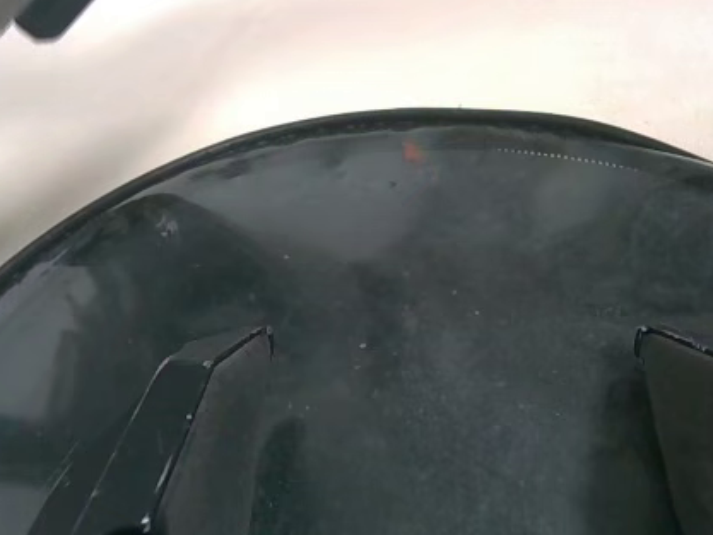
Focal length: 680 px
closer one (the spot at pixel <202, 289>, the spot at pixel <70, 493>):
The spot at pixel <70, 493>
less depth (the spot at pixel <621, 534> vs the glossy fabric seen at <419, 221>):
The spot at pixel <621, 534>
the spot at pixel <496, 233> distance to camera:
12.8 cm
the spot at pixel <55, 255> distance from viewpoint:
14.1 cm
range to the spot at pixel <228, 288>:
13.0 cm
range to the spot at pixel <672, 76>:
16.7 cm
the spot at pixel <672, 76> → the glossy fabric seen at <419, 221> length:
8.5 cm
